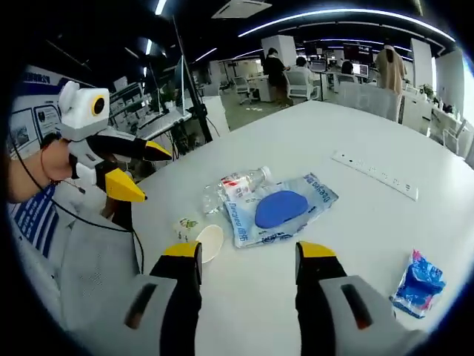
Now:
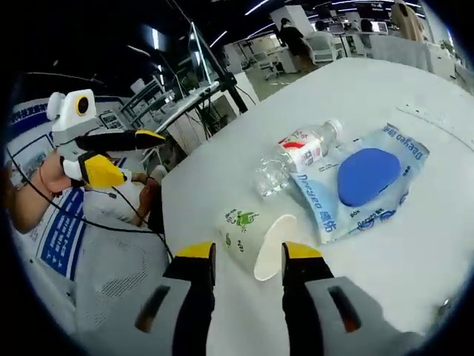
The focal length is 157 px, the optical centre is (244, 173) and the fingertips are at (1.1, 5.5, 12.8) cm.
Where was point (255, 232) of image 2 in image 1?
[194, 232]
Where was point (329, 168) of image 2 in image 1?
[253, 201]
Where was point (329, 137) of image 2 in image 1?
[259, 179]
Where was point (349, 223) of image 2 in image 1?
[257, 237]
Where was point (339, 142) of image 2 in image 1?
[268, 183]
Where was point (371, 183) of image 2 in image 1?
[279, 215]
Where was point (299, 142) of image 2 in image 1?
[234, 181]
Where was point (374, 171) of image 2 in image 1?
[284, 207]
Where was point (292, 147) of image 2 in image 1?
[228, 184]
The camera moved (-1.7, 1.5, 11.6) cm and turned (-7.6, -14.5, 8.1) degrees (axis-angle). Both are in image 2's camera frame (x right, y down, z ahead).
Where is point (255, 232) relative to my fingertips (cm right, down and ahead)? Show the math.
Match in image 1: (194, 232)
Lens distortion: too large to triangulate
Depth ≈ 13.4 cm
Right of the camera ≈ 1.0 cm
Down from the camera ≈ 5.4 cm
From the fingertips = (right, down, depth) − fingertips = (1.0, 5.4, 13.4) − (1.1, 5.5, 12.8) = (-0.1, -0.1, 0.6) cm
Is that point where the fingertips would close? maybe
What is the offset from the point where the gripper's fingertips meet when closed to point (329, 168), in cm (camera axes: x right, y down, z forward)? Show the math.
Match in image 1: (253, 201)
Lens distortion: too large to triangulate
Depth ≈ 20.0 cm
Right of the camera ≈ 12.2 cm
Down from the camera ≈ -0.6 cm
From the fingertips = (right, down, depth) − fingertips = (12.2, -0.6, 20.0) − (1.1, 5.5, 12.8) = (11.1, -6.1, 7.2) cm
Is that point where the fingertips would close? no
